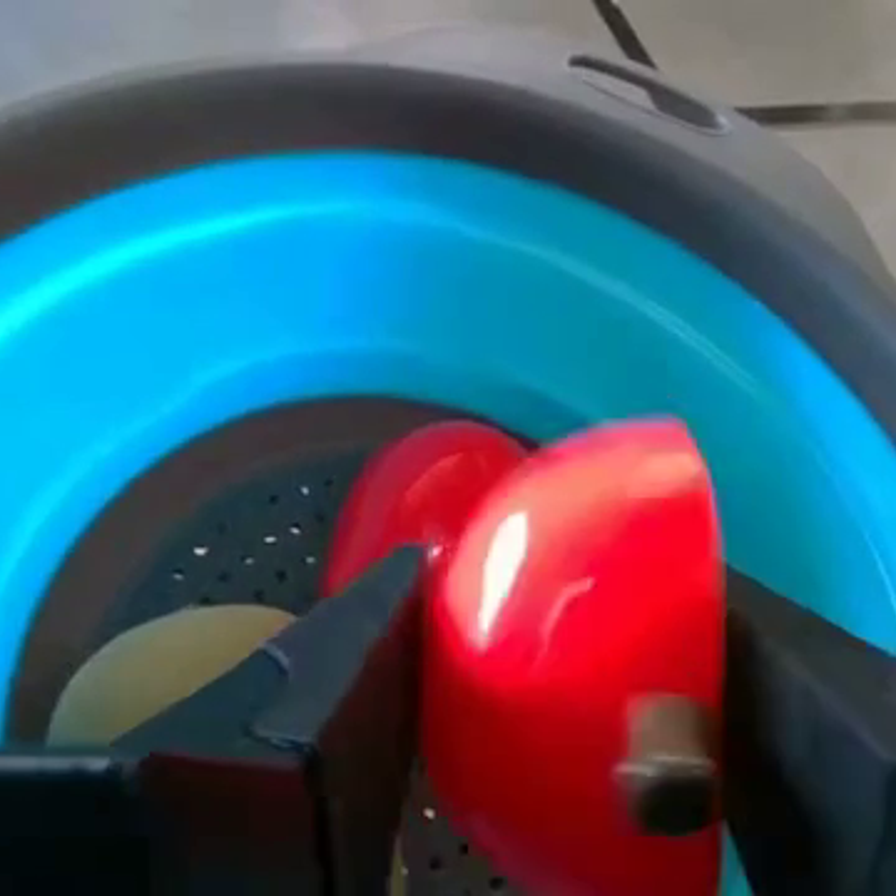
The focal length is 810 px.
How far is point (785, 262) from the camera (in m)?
0.149
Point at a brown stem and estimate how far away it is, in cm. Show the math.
Pixel: (673, 767)
Opposite edges: (665, 695), (665, 832)
Span in pixels = 832 - 695 = 137 px
True span ~ 1.2 cm
Distance from the camera = focal length * true span / span in pixels = 810 * 1.2 / 137 = 7.1 cm
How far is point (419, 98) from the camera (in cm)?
14.9
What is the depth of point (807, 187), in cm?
15.3
